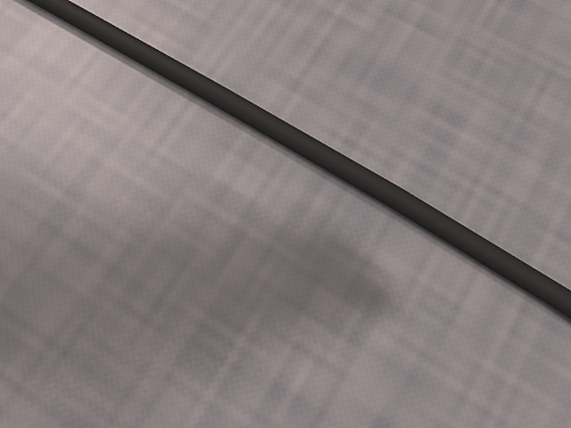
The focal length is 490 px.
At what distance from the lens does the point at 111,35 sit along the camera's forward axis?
122mm

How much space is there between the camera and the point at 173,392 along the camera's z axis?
0.104 meters

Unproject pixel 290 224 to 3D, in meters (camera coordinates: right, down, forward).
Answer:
(0.001, 0.002, 0.116)

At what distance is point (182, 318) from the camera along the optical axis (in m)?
0.109

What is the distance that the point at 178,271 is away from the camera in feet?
0.366

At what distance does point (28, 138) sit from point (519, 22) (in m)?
0.132

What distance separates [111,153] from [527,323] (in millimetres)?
106

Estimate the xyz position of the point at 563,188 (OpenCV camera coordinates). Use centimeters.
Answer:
(6.8, -0.6, 12.0)

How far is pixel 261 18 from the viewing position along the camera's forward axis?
131 millimetres

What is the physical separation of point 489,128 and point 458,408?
6.8 cm

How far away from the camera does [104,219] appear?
11.4cm

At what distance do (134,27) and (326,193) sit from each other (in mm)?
68

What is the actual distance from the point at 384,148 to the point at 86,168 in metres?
0.074

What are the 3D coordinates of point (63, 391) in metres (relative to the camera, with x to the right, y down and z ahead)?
(-0.048, 0.039, 0.104)

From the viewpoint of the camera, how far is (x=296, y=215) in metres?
0.116

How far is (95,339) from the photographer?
107mm

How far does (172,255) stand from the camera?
0.369 feet

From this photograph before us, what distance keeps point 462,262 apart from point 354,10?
72 millimetres
